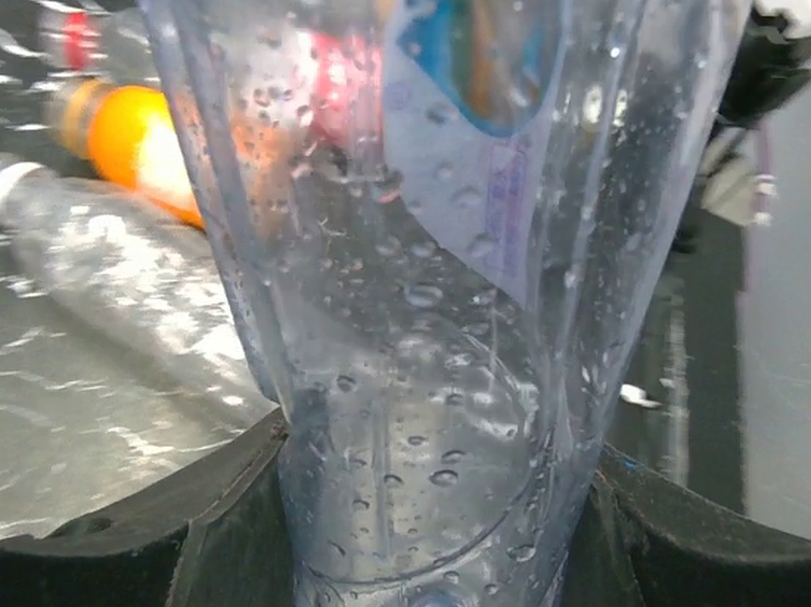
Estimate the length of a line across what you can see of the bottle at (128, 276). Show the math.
Physical size ~ 6.6 cm
Edge pixels: (95, 327), (167, 220)
Size in the image = sqrt((167 - 95)**2 + (327 - 220)**2) = 129 px
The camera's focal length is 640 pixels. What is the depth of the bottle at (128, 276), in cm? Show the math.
Distance from the camera = focal length * physical size / size in the image = 640 * 6.6 / 129 = 32.7 cm
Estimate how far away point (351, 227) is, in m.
0.074
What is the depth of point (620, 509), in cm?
8.3
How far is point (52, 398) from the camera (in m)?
0.297
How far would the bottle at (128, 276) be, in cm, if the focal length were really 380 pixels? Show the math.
Distance from the camera = focal length * physical size / size in the image = 380 * 6.6 / 129 = 19.4 cm
